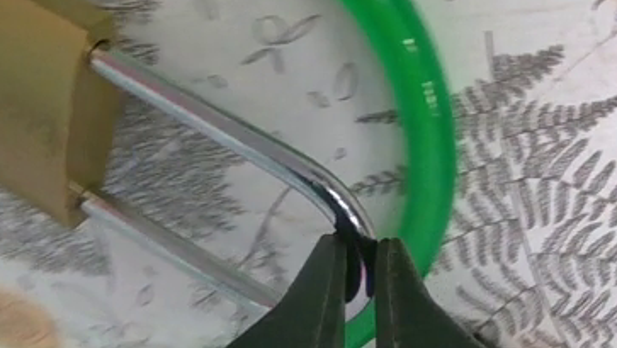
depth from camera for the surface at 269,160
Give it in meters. 0.142 m
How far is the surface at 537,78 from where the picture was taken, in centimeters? 15.9 cm
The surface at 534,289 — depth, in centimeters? 19.7 cm
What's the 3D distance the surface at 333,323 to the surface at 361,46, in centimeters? 8.0 cm
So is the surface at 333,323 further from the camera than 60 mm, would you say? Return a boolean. True
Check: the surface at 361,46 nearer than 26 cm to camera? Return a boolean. True
